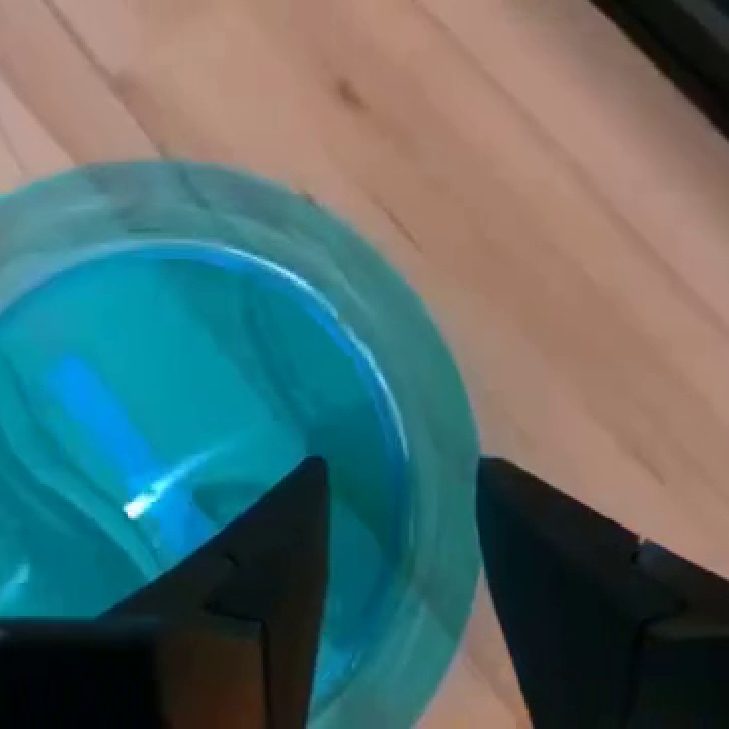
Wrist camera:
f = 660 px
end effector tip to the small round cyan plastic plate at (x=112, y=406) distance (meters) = 0.089
